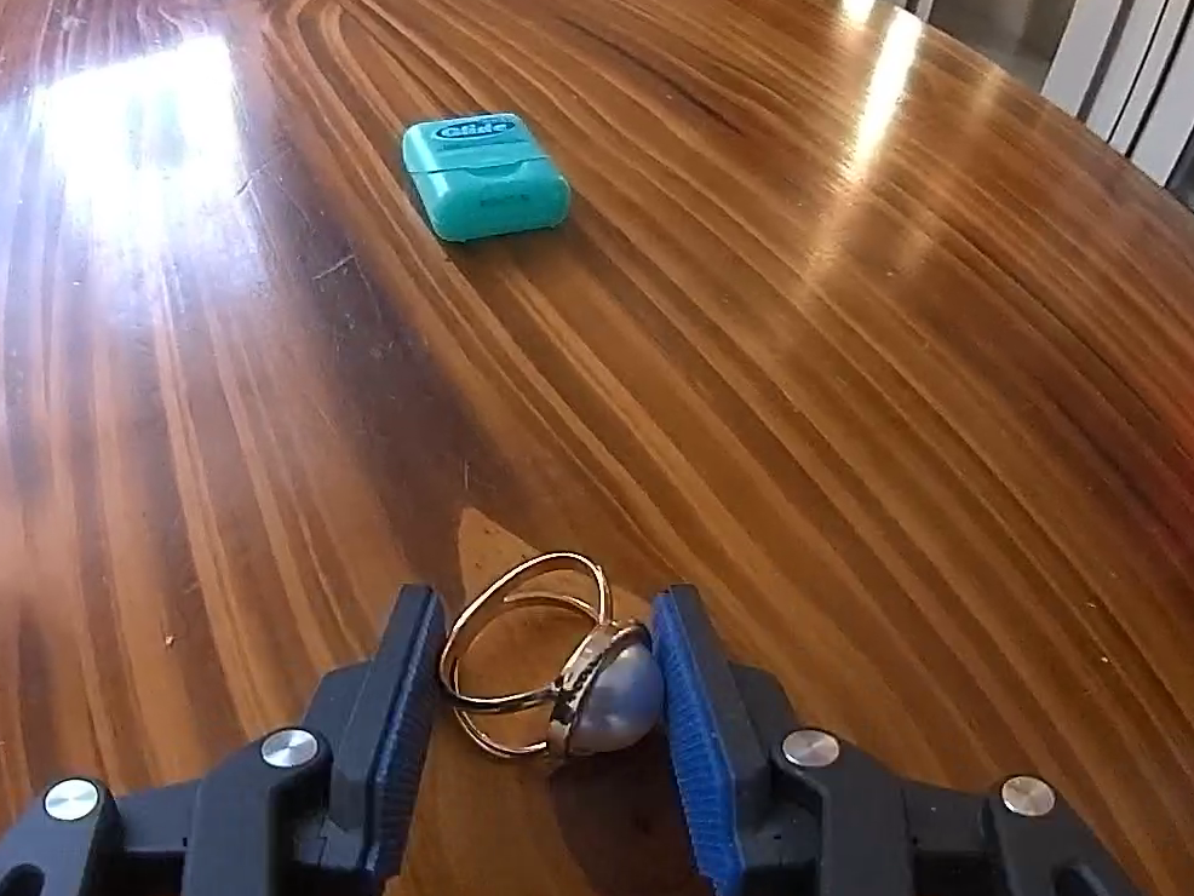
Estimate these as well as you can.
Question: Depth estimate for the teal case @ [482, 177], please.
1. 0.109 m 2. 0.060 m 3. 0.198 m
Answer: 3. 0.198 m

Question: Let's figure out how wide the teal case @ [482, 177] is.
1. 0.022 m 2. 0.070 m 3. 0.039 m
Answer: 3. 0.039 m

